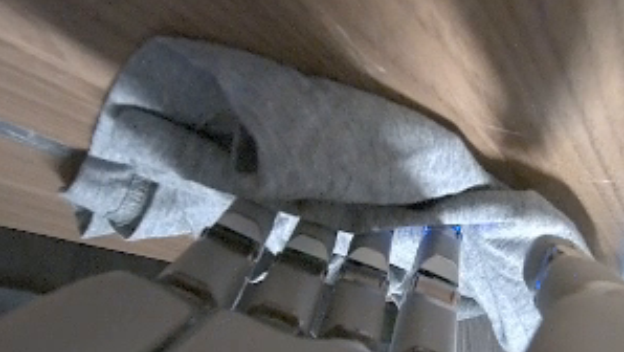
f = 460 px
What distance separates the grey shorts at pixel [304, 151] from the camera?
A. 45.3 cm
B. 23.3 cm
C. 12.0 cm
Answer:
C
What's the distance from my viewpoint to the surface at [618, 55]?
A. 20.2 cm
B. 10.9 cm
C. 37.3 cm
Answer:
B
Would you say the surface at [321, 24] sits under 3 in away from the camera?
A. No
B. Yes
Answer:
A
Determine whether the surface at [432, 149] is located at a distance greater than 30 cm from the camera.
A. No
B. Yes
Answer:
A
